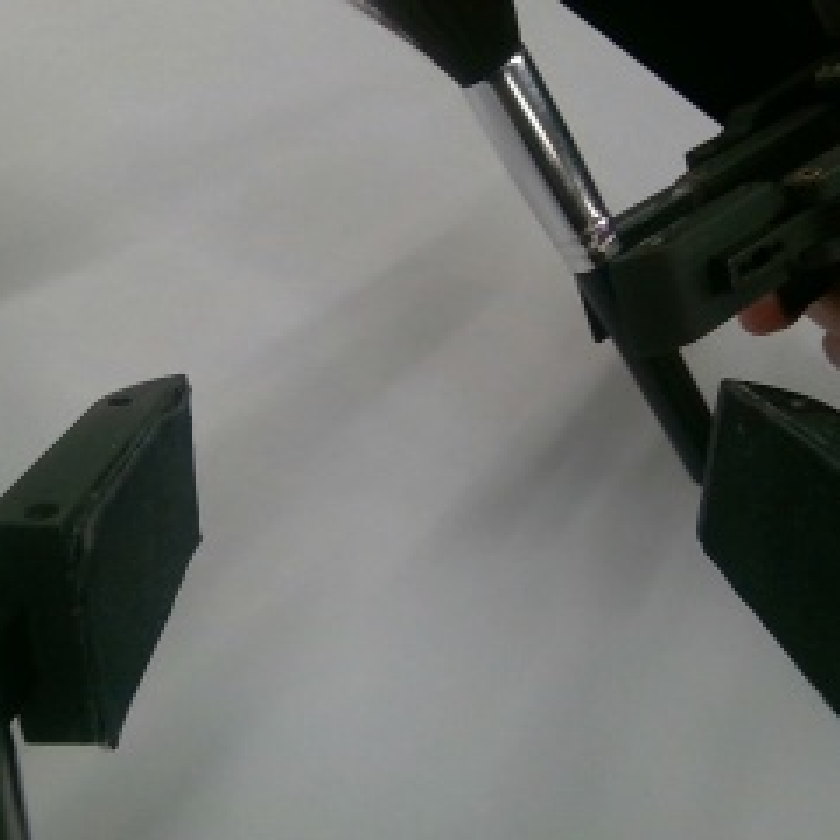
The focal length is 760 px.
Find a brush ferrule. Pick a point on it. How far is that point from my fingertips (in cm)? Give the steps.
Where the fingertips would meet: pixel (442, 434), depth: about 11.2 cm
Brush ferrule: pixel (512, 96), depth: about 13.8 cm
Forward = object depth - fingertip depth = 13.8 - 11.2 = 2.6 cm
Right of the fingertips: about 1.5 cm
Down from the fingertips: about -6.1 cm
Total distance = sqrt(forward^2 + right^2 + down^2) = sqrt(2.6^2 + 1.5^2 + (-6.1)^2) = 6.8 cm
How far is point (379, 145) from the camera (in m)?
0.305
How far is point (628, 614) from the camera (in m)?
0.224
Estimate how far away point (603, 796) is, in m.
0.188
